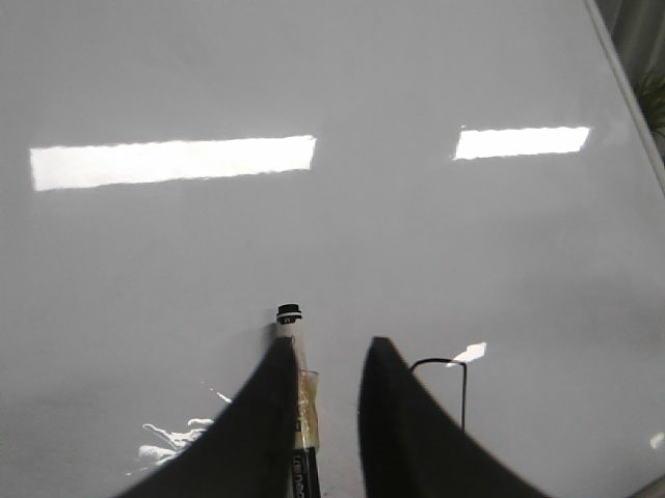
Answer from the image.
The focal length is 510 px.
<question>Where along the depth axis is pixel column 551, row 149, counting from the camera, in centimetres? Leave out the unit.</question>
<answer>48.9</answer>
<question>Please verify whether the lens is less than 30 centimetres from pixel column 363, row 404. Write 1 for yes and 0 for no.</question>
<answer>1</answer>
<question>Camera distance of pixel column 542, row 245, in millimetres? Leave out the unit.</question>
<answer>446</answer>
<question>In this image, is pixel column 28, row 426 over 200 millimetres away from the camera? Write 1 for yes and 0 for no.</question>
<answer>1</answer>
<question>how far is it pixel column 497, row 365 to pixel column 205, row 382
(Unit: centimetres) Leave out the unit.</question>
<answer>21.8</answer>
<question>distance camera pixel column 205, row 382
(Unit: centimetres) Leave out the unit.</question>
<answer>29.1</answer>
